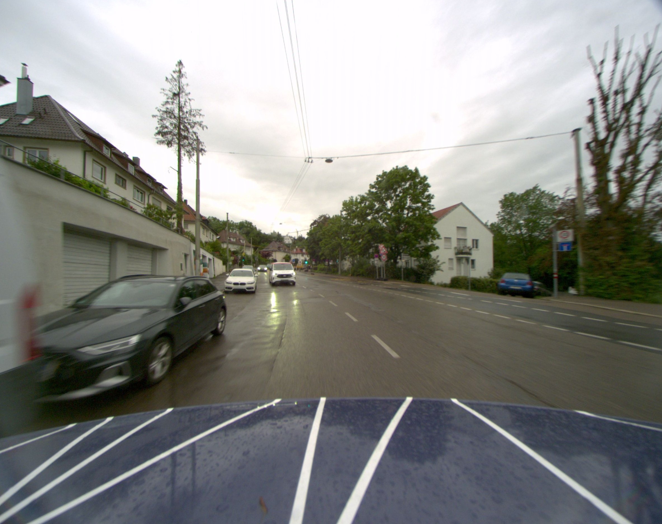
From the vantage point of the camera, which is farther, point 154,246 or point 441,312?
point 154,246

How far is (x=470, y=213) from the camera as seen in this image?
1352 inches

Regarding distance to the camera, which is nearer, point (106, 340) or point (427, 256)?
point (106, 340)

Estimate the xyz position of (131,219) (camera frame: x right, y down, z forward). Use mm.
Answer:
(-8004, -1684, 10038)

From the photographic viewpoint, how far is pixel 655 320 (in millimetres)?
7665

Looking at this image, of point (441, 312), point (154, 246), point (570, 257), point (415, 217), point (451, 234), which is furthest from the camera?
point (451, 234)

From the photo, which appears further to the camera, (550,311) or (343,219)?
(343,219)

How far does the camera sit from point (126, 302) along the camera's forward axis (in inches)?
192

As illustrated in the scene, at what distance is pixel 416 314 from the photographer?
8834mm

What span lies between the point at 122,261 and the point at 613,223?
2149cm

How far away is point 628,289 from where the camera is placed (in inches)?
456

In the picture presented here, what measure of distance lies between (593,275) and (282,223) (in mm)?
36469

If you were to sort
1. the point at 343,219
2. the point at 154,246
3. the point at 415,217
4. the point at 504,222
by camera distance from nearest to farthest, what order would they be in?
the point at 154,246
the point at 415,217
the point at 343,219
the point at 504,222

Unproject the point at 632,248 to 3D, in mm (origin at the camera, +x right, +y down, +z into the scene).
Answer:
(14033, -627, 12373)

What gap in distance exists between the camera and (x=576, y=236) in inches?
612

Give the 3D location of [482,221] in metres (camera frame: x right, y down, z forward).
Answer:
(19.97, -5.31, 34.71)

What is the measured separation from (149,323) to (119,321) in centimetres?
40

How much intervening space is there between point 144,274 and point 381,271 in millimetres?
21641

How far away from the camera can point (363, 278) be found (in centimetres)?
3034

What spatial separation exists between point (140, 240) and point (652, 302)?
21.2 metres

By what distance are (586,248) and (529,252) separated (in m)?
29.8

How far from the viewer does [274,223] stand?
138ft

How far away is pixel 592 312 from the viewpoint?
9.40m
